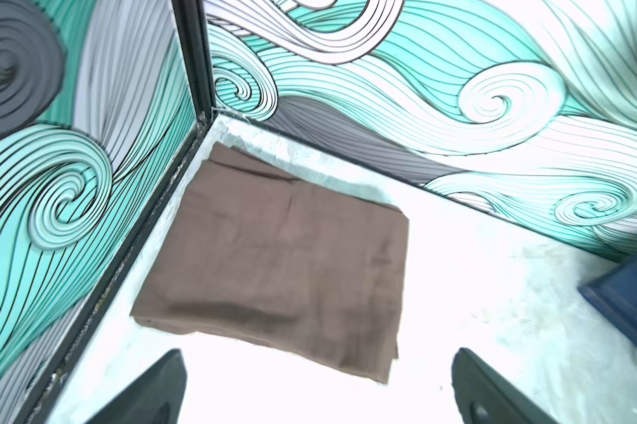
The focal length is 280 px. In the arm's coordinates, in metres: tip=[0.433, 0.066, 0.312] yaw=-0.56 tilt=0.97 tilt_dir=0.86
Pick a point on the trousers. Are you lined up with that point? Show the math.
Trousers: pixel (279, 255)
Where the gripper would land, going straight down: (265, 359)
Error right in the picture ≈ 0.009 m
Error up in the picture ≈ 0.124 m
Picture right, in the arm's axes = (cos(yaw), sin(yaw)) = (cos(-0.56), sin(-0.56)) = (0.847, -0.531)
Picture up, in the arm's axes = (-sin(yaw), cos(yaw)) = (0.531, 0.847)
Move = error right * picture right + error up * picture up = 0.009 * (0.847, -0.531) + 0.124 * (0.531, 0.847) = (0.073, 0.100) m
Goal = tip + move = (0.433, 0.066) + (0.073, 0.100) = (0.506, 0.166) m
Distance to move = sqrt(0.073^2 + 0.100^2) = 0.124 m
Lined up (within 0.02 m)? 0.124 >= 0.02, so no
